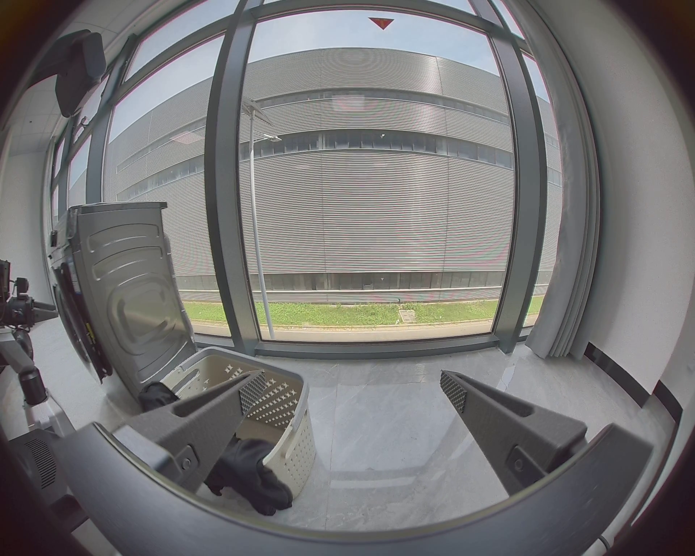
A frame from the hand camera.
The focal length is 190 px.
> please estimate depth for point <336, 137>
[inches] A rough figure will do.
27
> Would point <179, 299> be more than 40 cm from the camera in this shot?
Yep
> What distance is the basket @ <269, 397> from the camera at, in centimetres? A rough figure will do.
48
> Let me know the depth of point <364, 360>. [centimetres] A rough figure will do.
94
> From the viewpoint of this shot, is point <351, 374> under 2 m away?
Yep
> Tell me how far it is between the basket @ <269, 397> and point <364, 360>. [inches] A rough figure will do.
22
